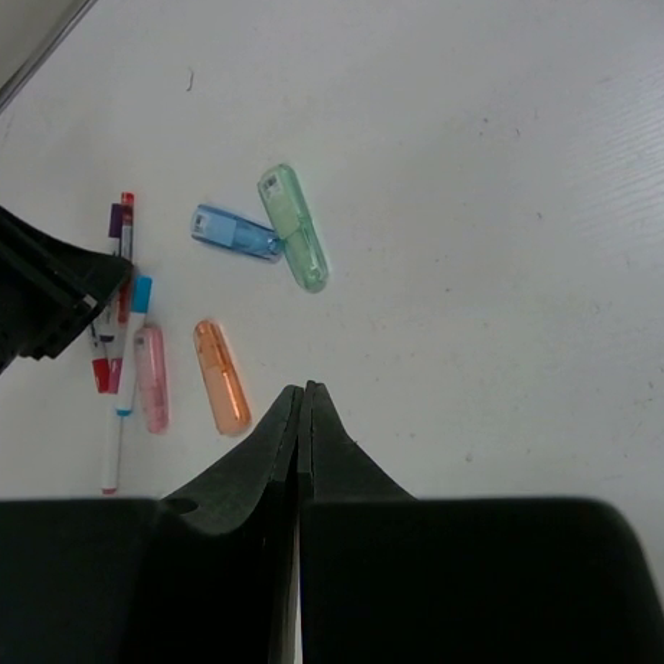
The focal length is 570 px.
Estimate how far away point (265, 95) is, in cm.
39.0
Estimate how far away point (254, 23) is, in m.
0.397
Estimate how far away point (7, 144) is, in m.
0.636
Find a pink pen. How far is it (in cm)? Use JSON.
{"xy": [149, 339], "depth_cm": 46.0}
